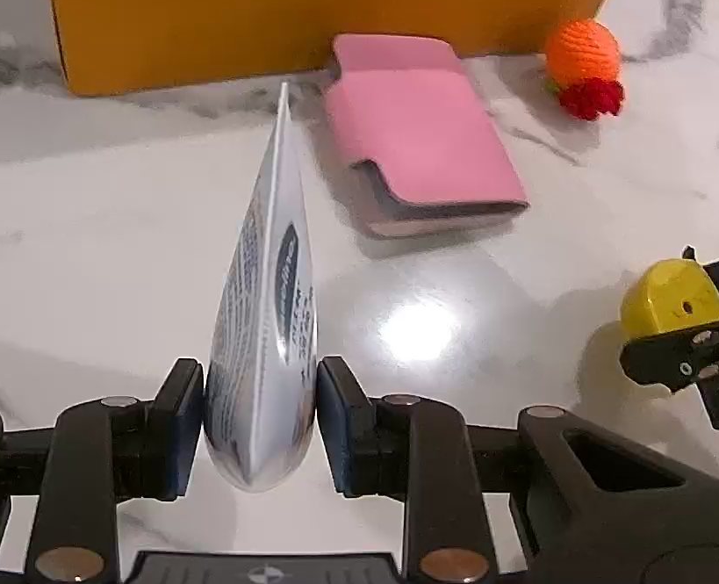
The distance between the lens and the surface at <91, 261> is 23.9 cm.
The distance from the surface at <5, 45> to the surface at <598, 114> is 30.4 cm.
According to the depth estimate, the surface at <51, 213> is 24.4 cm from the camera.
